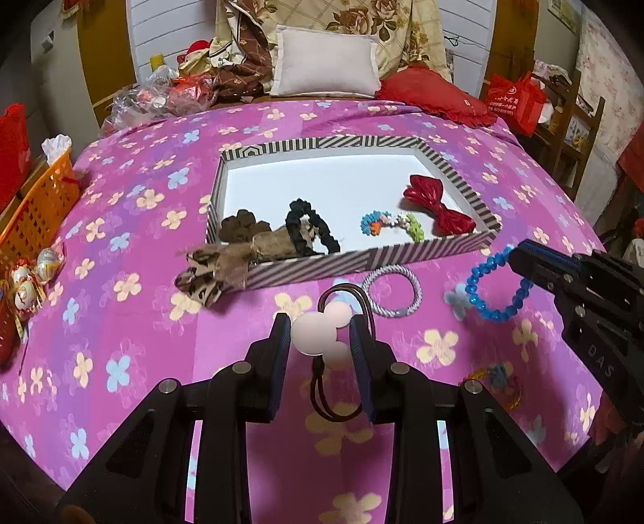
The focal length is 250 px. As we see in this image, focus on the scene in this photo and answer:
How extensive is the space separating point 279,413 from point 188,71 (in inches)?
44.27

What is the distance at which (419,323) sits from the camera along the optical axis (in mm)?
210

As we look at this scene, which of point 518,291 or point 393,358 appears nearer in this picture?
point 393,358

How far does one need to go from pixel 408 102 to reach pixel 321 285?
28.11 inches

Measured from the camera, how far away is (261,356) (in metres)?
0.084

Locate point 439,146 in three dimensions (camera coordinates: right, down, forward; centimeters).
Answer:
(25.8, -24.9, 44.3)

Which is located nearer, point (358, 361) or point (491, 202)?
point (358, 361)

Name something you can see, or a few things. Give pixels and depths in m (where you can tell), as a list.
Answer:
- brown scrunchie (239, 227): 0.250 m
- multicoloured bead bracelet (497, 379)
- striped tray (354, 261): 0.224 m
- silver-white ring bracelet (392, 290)
- leopard-print bow (213, 268): 0.175 m
- colourful bead bracelet (392, 224)

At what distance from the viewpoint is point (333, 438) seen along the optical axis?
15.2 centimetres

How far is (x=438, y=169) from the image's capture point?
0.341 m

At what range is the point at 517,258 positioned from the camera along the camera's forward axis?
0.411 ft

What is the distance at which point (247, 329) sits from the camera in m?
0.205

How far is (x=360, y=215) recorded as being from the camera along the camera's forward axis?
11.51 inches

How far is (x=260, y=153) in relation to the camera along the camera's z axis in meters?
0.345

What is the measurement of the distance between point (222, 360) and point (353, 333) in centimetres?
13.5

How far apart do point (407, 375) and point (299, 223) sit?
17.8 centimetres

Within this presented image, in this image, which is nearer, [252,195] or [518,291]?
[518,291]

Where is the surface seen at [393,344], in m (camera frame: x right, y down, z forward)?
(0.065, 0.069, 0.199)
